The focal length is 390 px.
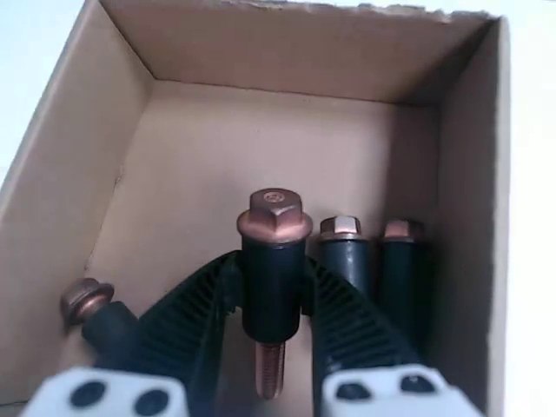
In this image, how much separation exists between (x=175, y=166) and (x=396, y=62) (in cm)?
11.2

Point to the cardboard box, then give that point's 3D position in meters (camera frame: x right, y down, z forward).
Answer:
[261, 52], at (-0.011, -0.071, 0.178)

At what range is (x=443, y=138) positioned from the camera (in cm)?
17.8

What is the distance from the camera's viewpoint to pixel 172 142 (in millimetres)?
198

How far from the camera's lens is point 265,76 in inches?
7.62

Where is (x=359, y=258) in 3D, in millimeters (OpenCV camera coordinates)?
(29, 20, 154)

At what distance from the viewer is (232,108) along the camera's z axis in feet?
0.662

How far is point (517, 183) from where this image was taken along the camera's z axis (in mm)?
169

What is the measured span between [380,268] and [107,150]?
0.444ft

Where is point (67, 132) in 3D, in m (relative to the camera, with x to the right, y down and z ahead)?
(-0.090, -0.031, 0.161)

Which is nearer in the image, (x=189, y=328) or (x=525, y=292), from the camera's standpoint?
(x=189, y=328)

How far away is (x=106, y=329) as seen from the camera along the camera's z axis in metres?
0.153

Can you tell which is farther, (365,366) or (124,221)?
(124,221)

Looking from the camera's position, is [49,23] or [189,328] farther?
[49,23]

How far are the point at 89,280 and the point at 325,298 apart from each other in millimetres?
111

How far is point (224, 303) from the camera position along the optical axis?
11.5 cm

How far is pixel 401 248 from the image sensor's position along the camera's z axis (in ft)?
0.507

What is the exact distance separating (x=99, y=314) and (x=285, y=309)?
80mm
